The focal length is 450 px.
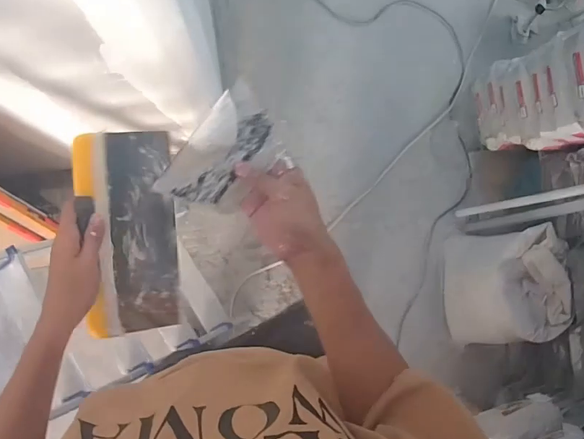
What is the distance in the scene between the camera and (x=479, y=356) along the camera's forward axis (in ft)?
4.769

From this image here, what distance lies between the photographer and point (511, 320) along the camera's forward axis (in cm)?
127.2

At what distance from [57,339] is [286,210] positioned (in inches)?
11.27

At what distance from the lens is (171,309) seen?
0.548 m

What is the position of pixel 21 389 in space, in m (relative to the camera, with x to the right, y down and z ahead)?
(-0.278, 0.188, 0.386)

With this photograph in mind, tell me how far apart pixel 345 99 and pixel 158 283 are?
4.256 ft

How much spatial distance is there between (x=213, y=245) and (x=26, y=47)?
1012mm

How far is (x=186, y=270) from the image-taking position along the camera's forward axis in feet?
4.189

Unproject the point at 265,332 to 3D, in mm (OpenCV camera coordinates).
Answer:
(-41, 190, 736)

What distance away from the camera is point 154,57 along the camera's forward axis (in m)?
0.924

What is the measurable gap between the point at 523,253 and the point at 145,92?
1177 mm

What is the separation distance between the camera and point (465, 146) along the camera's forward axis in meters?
1.579

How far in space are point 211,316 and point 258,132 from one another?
0.952m

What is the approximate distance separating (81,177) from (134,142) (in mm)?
79

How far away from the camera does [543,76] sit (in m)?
1.065

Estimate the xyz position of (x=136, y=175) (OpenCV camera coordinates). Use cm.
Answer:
(-18.6, -5.3, 50.6)

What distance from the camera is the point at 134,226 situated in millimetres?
510

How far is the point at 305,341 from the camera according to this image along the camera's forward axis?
71.8cm
